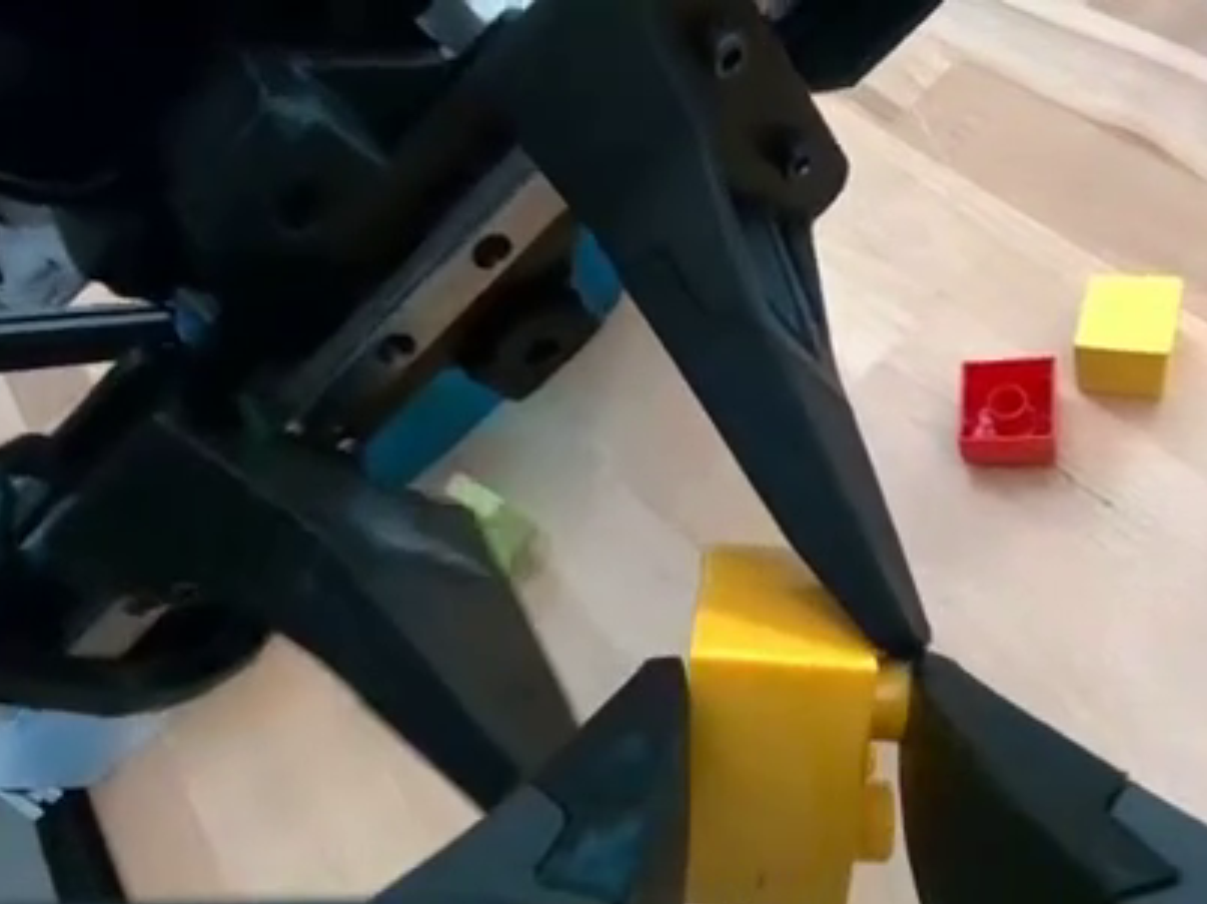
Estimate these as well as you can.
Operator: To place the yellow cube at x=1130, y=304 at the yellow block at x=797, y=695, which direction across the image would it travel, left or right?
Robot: Left.
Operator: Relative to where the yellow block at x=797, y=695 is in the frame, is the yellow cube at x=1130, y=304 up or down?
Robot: Up.
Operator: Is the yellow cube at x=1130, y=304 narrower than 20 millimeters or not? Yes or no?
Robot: No.
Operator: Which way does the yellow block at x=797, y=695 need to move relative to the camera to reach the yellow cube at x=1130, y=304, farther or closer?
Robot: Farther.
